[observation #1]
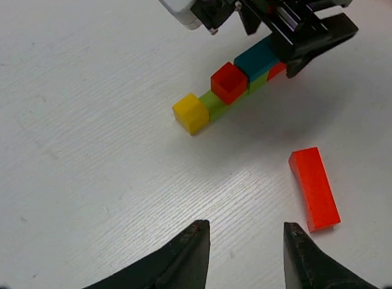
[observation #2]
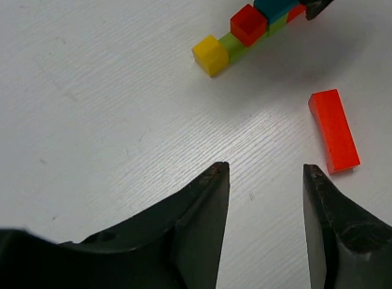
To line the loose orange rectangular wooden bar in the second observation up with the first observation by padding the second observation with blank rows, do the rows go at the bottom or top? top
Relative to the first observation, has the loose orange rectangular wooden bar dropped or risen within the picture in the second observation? risen
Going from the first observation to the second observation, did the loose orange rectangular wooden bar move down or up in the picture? up
